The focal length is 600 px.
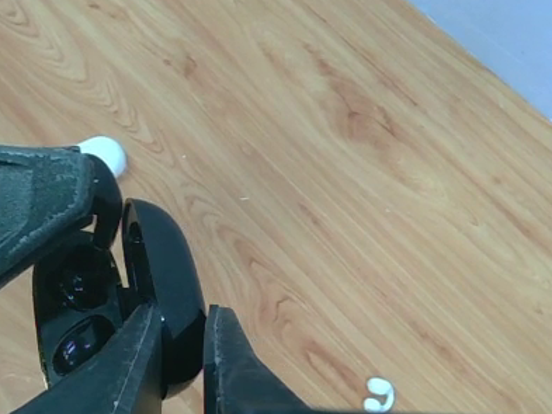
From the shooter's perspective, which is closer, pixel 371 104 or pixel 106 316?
pixel 106 316

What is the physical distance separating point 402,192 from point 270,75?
16.6 cm

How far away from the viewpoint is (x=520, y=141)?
609 millimetres

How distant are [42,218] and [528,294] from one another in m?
0.49

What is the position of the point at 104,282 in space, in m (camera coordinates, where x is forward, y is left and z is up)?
(0.148, 0.044, -0.019)

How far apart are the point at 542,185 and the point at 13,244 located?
552mm

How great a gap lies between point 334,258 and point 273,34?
0.24 m

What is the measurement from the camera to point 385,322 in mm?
494

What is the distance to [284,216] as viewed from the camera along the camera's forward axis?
1.703 feet

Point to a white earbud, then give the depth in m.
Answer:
(377,396), 0.457 m

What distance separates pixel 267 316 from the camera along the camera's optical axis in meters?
0.47

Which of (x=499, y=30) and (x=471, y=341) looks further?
(x=499, y=30)

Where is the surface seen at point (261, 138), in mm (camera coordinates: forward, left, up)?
(551, 14, 61)

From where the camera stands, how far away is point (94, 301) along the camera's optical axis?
147mm

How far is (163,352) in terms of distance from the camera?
13.1cm

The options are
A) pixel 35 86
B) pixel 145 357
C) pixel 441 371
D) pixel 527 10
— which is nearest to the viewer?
pixel 145 357

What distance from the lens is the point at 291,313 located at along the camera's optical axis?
480 millimetres

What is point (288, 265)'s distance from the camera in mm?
499
